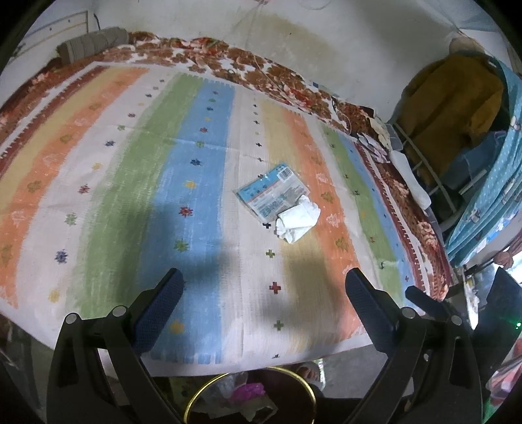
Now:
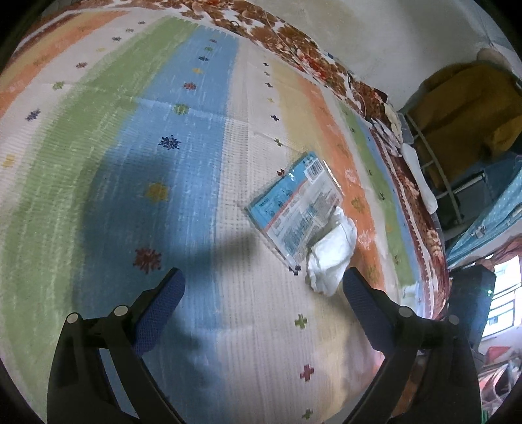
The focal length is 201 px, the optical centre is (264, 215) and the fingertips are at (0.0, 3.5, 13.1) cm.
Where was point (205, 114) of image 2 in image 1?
[214, 146]
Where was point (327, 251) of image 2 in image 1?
[290, 216]
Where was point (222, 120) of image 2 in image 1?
[224, 149]
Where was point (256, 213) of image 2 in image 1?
[241, 194]
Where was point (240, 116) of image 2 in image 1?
[235, 146]
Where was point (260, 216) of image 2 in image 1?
[244, 195]
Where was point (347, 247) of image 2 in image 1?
[308, 217]
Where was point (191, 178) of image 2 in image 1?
[208, 179]
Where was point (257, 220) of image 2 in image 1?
[242, 197]
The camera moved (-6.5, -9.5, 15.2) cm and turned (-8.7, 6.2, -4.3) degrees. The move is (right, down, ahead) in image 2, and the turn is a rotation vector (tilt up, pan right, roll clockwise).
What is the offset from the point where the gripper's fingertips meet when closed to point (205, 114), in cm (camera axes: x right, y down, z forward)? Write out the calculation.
Same point in image 1: (214, 146)
Lens distortion: too large to triangulate
Depth ≈ 22.0 cm
Right of the camera ≈ -7.3 cm
Down from the camera ≈ -12.6 cm
Offset = (right, down, depth) - fingertips = (-7.3, -12.6, 22.0) - (0.0, 3.5, 13.1) = (-7.3, -16.1, 8.9) cm
Is that point where the fingertips would close? no
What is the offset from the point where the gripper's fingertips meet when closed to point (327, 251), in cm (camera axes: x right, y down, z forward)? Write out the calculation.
Same point in image 1: (290, 216)
Lens distortion: small
With the camera's turn undone = (290, 216) rotated by (8.7, -6.2, 4.3) degrees = (269, 187)
Shift in y = 187 - 251 = -64 px
Pixels from centre = 187 - 215 = -28 px
Depth = (focal length × move down - pixels from centre × move ahead) / shift = (201 × (-9.5) - (-28) × 15.2) / (-64) = (-1909.5 - (-425.6)) / (-64) = -1483.9 / (-64) = 23.2 cm
Right of the camera ≈ 7.7 cm
Down from the camera ≈ 4.3 cm
Offset = (right, down, depth) - fingertips = (7.7, 4.3, 23.2) - (0.0, 3.5, 13.1) = (7.7, 0.8, 10.1) cm
Is that point where the fingertips would close? no
